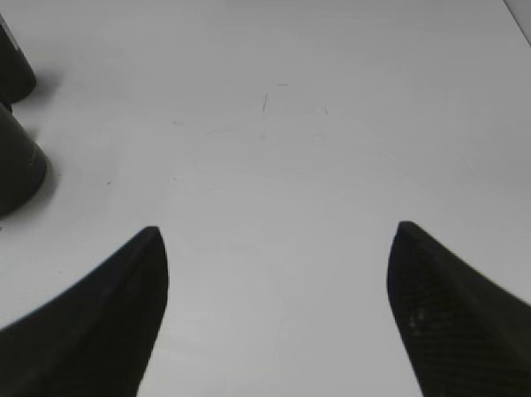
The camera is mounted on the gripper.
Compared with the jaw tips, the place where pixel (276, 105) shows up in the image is higher.
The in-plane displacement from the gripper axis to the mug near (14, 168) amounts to 21 centimetres left and 8 centimetres down.
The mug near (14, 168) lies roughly 33 centimetres from the fingertips.
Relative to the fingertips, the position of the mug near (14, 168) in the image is higher.
